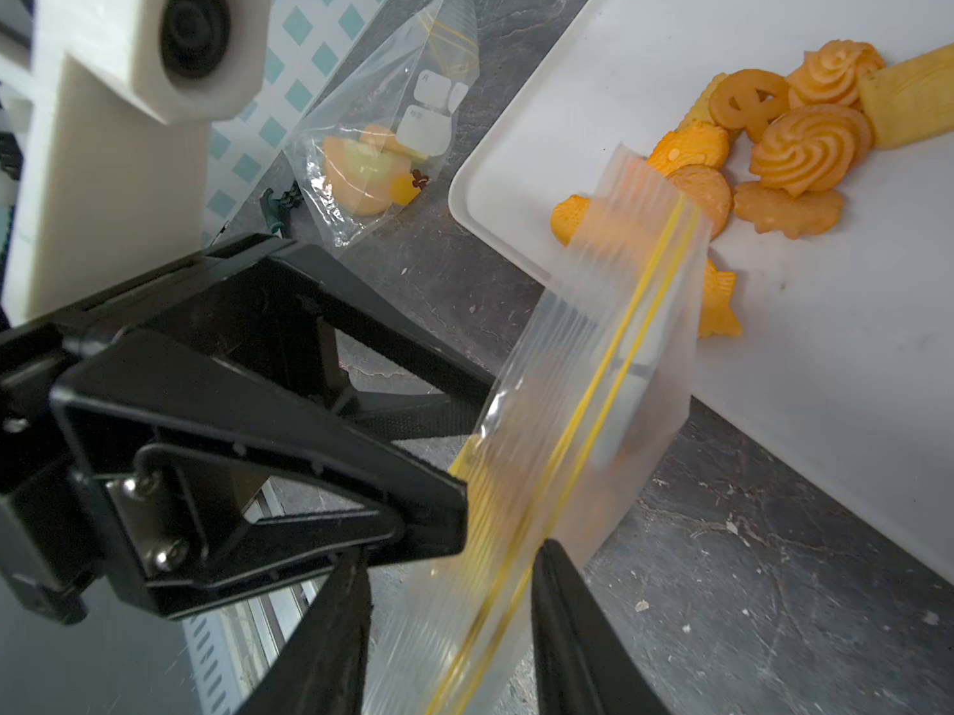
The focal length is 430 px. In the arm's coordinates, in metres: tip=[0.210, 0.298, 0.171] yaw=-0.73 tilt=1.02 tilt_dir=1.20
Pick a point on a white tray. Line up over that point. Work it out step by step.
White tray: pixel (894, 373)
Going straight down, the gripper lands at: (448, 581)
Gap right in the image ≈ 0.135 m
Gap up in the image ≈ 0.074 m
Image right, in the arm's axes = (cos(yaw), sin(yaw)) = (cos(-0.73), sin(-0.73)) = (0.745, -0.667)
Image up, in the arm's axes = (-sin(yaw), cos(yaw)) = (0.667, 0.745)
Move = gap right × image right + gap up × image up = 0.135 × (0.745, -0.667) + 0.074 × (0.667, 0.745) = (0.150, -0.035) m
Target = tip + move = (0.210, 0.298) + (0.150, -0.035) = (0.360, 0.263) m
Length of the move = √(0.150² + (-0.035)²) = 0.154 m
Lined up already (within 0.02 m)? 0.154 ≥ 0.02, so no
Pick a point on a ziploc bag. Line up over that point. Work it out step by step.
Ziploc bag: pixel (368, 148)
Going straight down, the gripper lands at: (448, 581)
Gap right in the image ≈ -0.119 m
Gap up in the image ≈ 0.271 m
Image right, in the arm's axes = (cos(yaw), sin(yaw)) = (cos(-0.73), sin(-0.73)) = (0.745, -0.667)
Image up, in the arm's axes = (-sin(yaw), cos(yaw)) = (0.667, 0.745)
Move = gap right × image right + gap up × image up = -0.119 × (0.745, -0.667) + 0.271 × (0.667, 0.745) = (0.092, 0.281) m
Target = tip + move = (0.210, 0.298) + (0.092, 0.281) = (0.302, 0.579) m
Length of the move = √(0.092² + 0.281²) = 0.296 m
Lined up already (within 0.02 m)? 0.296 ≥ 0.02, so no
